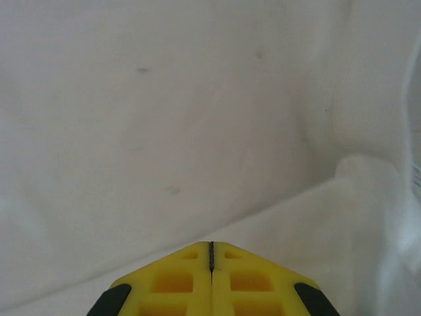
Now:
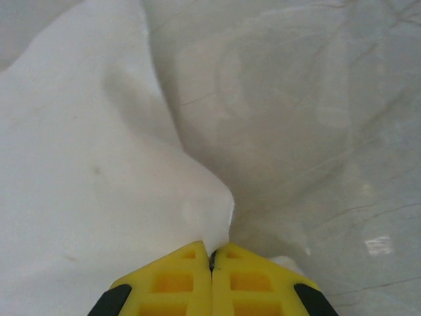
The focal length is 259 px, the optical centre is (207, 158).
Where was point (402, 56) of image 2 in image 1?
out of view
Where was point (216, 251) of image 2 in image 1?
on the gripper
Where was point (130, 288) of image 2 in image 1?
on the gripper
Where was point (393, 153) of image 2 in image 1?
out of view
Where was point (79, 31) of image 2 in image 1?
out of view
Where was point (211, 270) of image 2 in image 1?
on the gripper
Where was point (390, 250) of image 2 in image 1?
out of view
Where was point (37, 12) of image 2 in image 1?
out of view
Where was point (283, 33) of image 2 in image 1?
out of view
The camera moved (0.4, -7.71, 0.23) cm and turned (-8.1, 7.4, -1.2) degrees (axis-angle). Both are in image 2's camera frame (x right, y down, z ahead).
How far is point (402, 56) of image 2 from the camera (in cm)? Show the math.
In image 1: out of view, so can't triangulate
Depth by eye ≈ 7.6 cm
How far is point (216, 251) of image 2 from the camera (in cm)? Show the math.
In image 1: it moves with the camera, so can't triangulate
Depth by eye ≈ 8.2 cm
